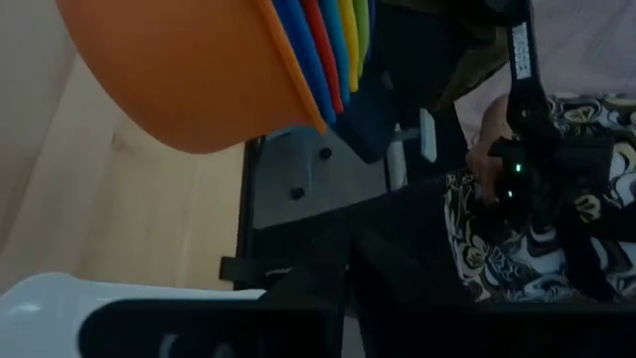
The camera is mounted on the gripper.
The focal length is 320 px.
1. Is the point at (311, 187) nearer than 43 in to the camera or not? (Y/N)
N.
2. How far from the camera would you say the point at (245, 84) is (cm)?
Close to 8.7 cm.
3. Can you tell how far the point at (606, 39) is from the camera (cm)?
The camera is 184.2 cm from the point at (606, 39).
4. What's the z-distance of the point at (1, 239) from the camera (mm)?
The camera is 237 mm from the point at (1, 239).
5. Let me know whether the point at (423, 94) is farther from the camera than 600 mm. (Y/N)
Y.
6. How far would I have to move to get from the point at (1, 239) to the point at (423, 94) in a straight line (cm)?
The distance is about 150.6 cm.
